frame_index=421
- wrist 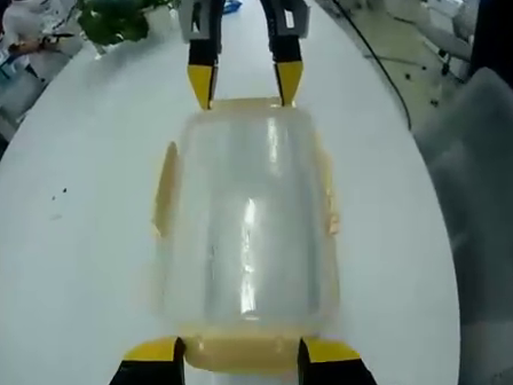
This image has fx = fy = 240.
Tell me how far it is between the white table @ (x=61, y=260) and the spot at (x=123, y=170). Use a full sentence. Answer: The distance of the white table @ (x=61, y=260) from the spot at (x=123, y=170) is about 0.176 m.
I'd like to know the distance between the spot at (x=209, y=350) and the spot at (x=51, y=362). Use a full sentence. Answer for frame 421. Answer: Measured point to point, the spot at (x=209, y=350) and the spot at (x=51, y=362) are 0.334 m apart.
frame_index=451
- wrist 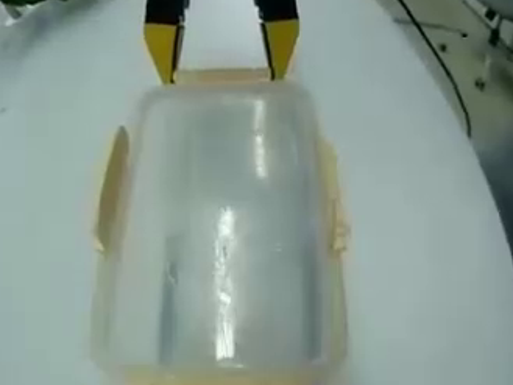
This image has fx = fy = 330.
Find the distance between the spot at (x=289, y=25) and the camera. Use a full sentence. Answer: The distance between the lens and the spot at (x=289, y=25) is 0.181 m.
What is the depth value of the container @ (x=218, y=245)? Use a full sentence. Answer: The container @ (x=218, y=245) has a depth from the camera of 0.194 m.
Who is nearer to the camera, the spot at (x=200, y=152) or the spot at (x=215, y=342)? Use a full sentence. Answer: In this photo, of the spot at (x=200, y=152) and the spot at (x=215, y=342), the one closer to the camera is the spot at (x=215, y=342).
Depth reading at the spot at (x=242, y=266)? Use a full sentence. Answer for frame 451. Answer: The distance from the camera to the spot at (x=242, y=266) is 0.192 m.
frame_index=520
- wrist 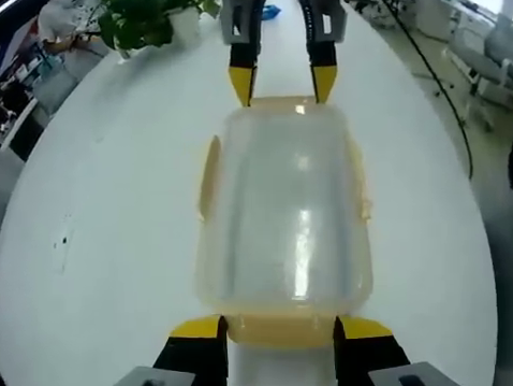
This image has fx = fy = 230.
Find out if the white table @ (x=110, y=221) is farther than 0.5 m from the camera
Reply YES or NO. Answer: NO.
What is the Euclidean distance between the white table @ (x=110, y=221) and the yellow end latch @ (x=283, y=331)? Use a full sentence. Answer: distance from the white table @ (x=110, y=221) to the yellow end latch @ (x=283, y=331) is roughly 0.265 m
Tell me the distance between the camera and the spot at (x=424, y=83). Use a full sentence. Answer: By my estimate, the spot at (x=424, y=83) is 1.451 m from the camera.
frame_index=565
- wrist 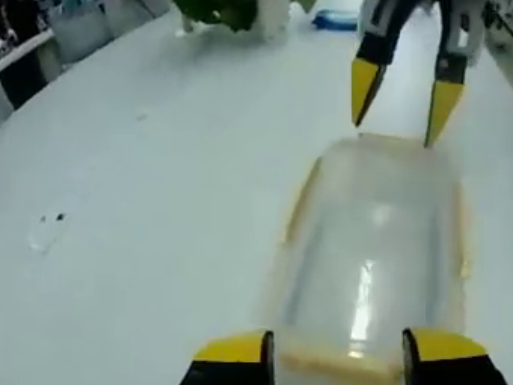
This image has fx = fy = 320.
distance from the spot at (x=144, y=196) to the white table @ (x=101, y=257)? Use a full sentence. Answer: A string stretched from the spot at (x=144, y=196) to the white table @ (x=101, y=257) would measure 0.086 m.
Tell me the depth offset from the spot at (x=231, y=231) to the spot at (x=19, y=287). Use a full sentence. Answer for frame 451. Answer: The difference in camera distance, the spot at (x=19, y=287) minus the spot at (x=231, y=231), is 0.041 m.
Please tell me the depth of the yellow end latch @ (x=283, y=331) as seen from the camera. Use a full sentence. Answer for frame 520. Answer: The camera sees the yellow end latch @ (x=283, y=331) at a depth of 0.106 m.
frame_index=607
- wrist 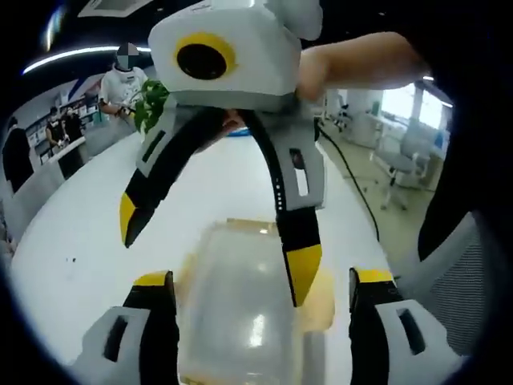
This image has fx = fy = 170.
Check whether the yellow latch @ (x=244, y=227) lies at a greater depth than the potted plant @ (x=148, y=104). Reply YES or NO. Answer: NO.
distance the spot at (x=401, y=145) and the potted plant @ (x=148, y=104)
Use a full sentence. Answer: As the crow flies, the spot at (x=401, y=145) to the potted plant @ (x=148, y=104) is 2.401 m.
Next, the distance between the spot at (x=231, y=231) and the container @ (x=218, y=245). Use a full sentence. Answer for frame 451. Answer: As the crow flies, the spot at (x=231, y=231) to the container @ (x=218, y=245) is 0.011 m.
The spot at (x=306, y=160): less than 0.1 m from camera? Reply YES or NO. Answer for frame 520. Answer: NO.
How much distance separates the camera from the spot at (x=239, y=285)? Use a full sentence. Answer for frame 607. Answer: The spot at (x=239, y=285) appears at a camera distance of 0.196 m.
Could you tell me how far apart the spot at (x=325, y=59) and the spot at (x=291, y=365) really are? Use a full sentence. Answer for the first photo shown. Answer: A string stretched from the spot at (x=325, y=59) to the spot at (x=291, y=365) would measure 0.500 m.
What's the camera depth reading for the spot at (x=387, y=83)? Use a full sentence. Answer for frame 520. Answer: By my estimate, the spot at (x=387, y=83) is 0.305 m from the camera.
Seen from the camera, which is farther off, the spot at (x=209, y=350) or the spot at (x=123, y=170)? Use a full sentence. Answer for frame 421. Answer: Of the spot at (x=209, y=350) and the spot at (x=123, y=170), the one with the larger depth is the spot at (x=123, y=170).
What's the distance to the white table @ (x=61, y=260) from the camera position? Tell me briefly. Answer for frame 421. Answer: The white table @ (x=61, y=260) is at a depth of 0.273 m.
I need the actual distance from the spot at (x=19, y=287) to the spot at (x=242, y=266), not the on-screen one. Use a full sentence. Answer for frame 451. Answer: distance from the spot at (x=19, y=287) to the spot at (x=242, y=266) is roughly 0.216 m
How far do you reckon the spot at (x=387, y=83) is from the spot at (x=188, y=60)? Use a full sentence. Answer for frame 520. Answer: The real-world distance between the spot at (x=387, y=83) and the spot at (x=188, y=60) is approximately 0.429 m.
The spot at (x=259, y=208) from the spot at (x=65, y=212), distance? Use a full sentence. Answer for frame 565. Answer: The estimated distance from the spot at (x=65, y=212) to the spot at (x=259, y=208) is 0.255 m.
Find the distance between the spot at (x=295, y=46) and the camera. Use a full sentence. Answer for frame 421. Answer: The photo places the spot at (x=295, y=46) at a depth of 0.165 m.
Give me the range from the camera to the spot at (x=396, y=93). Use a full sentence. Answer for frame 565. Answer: Measured from the camera, the spot at (x=396, y=93) is 0.432 m away.
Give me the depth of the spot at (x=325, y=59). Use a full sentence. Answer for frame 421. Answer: The distance between the lens and the spot at (x=325, y=59) is 0.427 m.
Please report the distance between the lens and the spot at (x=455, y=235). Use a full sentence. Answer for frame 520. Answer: The spot at (x=455, y=235) appears at a camera distance of 0.169 m.
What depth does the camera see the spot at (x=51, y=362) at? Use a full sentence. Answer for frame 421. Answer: The distance from the camera to the spot at (x=51, y=362) is 0.189 m.
